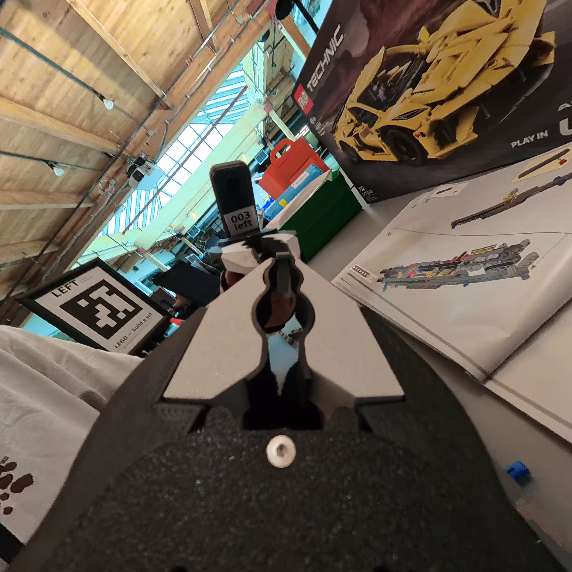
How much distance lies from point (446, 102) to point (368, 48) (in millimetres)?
112

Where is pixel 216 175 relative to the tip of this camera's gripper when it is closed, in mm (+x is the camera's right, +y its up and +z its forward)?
(-75, 105, 109)

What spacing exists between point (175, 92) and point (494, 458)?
18.791 feet

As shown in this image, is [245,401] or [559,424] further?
[559,424]

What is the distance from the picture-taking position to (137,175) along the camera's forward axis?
4.33 meters

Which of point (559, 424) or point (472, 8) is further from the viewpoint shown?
point (472, 8)

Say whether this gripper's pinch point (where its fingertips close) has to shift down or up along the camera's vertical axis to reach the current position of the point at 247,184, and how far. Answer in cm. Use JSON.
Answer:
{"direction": "up", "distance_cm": 10.2}

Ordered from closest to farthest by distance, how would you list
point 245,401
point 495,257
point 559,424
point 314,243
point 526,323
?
point 245,401 → point 559,424 → point 526,323 → point 495,257 → point 314,243

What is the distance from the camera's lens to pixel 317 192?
0.50 meters

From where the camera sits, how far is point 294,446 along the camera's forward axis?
5.1 centimetres

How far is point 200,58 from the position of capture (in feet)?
13.49

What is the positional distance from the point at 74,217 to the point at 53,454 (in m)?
5.99

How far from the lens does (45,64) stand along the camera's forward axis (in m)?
2.62

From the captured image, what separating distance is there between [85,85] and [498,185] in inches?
184.94

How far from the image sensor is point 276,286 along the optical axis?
134 millimetres

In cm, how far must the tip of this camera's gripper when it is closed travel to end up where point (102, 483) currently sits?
12.3

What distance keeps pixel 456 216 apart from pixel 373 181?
0.23 m

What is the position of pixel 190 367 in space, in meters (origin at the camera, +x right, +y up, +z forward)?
(-0.029, -0.024, 0.072)

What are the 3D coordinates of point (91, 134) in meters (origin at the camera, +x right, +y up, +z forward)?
(-3.006, 2.342, 3.717)

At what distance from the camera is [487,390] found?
141 mm

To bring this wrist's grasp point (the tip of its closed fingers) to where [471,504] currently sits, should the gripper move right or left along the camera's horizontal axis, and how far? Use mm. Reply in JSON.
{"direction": "right", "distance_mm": 34}

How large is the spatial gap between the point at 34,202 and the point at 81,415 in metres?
4.91

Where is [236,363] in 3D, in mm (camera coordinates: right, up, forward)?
(-15, -23, 73)

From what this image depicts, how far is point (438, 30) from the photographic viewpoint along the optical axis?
227 mm

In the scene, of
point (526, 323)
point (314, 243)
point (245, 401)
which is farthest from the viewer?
point (314, 243)

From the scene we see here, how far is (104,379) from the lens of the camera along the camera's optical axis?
0.38 meters

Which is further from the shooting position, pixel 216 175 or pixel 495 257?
pixel 216 175
